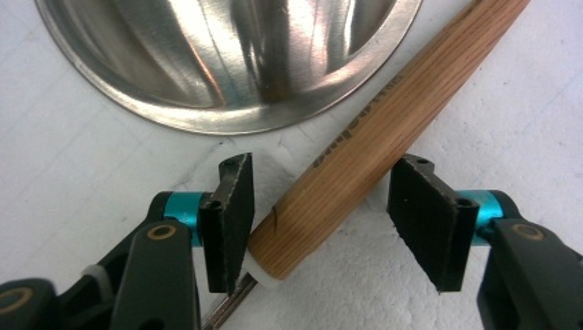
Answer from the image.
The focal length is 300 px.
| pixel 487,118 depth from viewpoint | 105 millimetres |
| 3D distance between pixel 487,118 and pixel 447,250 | 63 millimetres |
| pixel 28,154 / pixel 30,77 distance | 28 millimetres |
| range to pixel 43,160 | 110 millimetres |
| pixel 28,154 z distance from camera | 110 millimetres |
